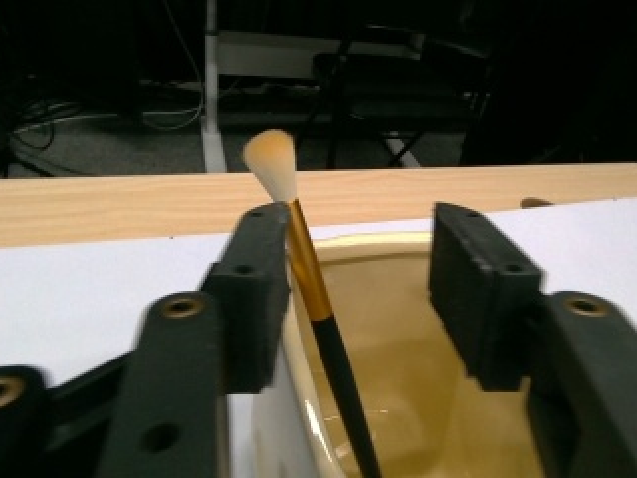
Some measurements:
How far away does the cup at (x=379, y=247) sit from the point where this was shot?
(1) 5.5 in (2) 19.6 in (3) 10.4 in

(1)

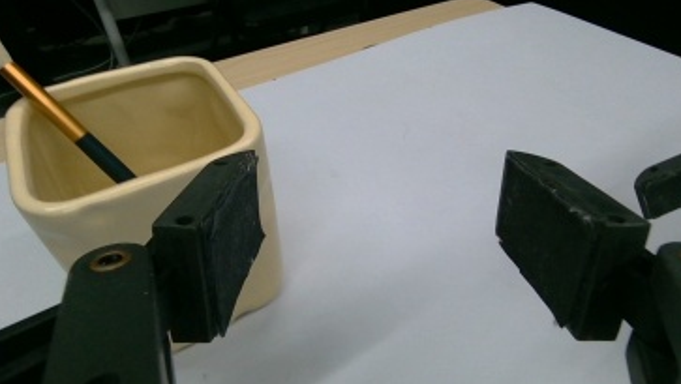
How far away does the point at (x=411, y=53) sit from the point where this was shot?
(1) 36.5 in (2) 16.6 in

(2)

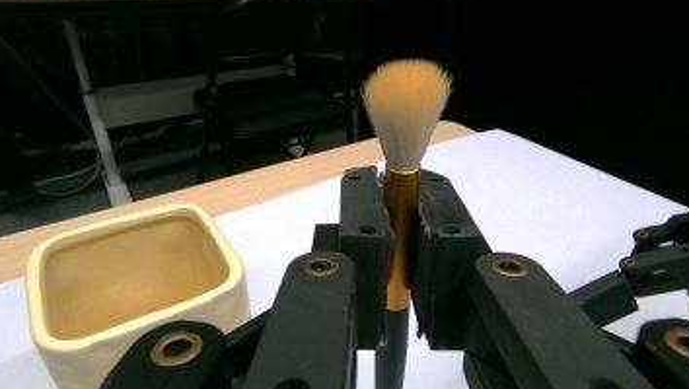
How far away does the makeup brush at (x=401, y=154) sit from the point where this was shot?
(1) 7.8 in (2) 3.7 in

(2)

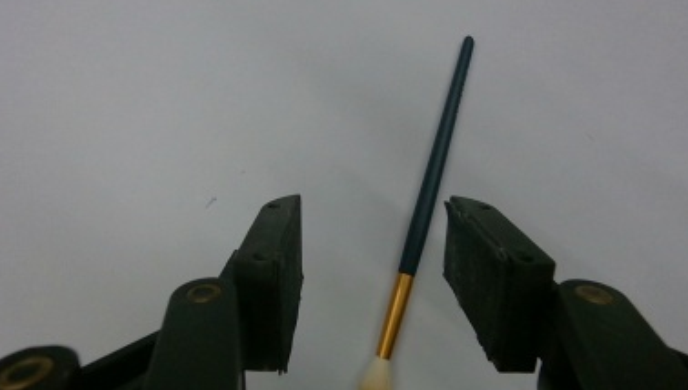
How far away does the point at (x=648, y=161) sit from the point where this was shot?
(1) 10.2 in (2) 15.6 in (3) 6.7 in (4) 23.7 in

(3)

